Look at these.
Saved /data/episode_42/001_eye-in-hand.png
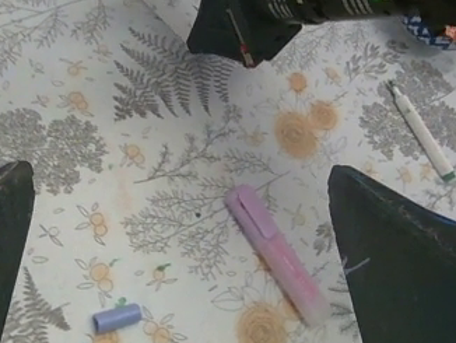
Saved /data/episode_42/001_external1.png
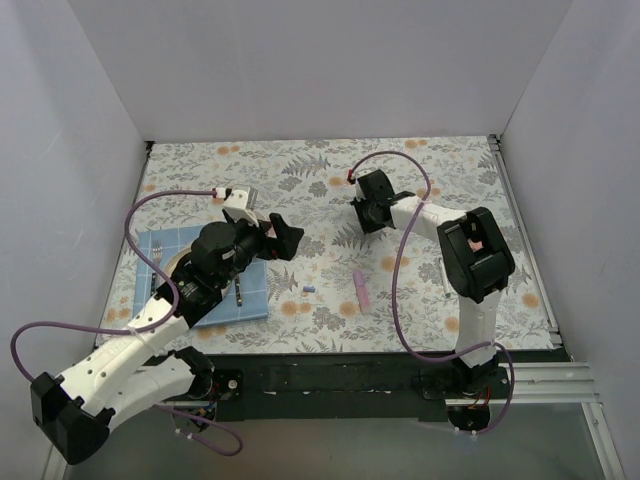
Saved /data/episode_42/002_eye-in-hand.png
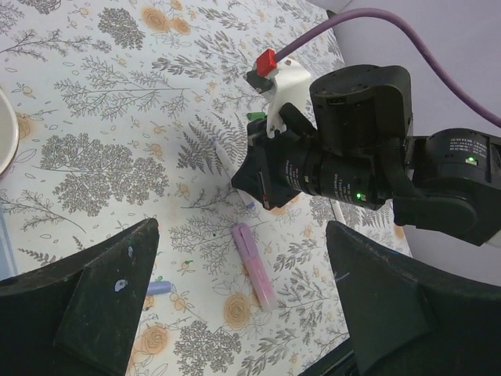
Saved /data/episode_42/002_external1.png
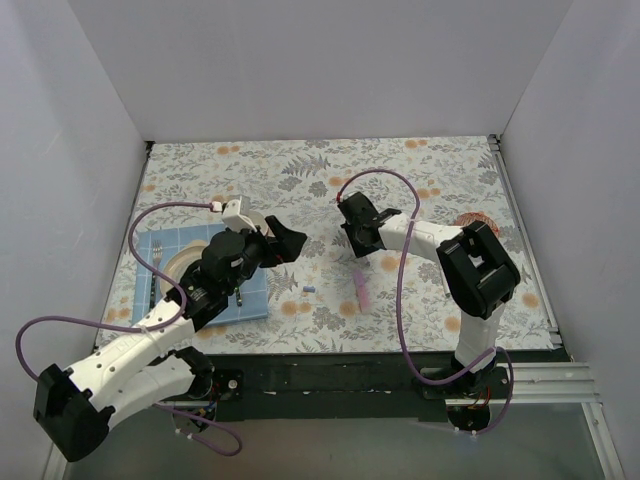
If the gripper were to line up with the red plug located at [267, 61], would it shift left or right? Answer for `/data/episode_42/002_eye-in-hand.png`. Right.
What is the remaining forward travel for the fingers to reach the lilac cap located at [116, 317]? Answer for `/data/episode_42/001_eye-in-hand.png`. 44 millimetres.
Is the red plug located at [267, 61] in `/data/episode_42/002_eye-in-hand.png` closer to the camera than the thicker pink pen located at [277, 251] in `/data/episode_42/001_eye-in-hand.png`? Yes.
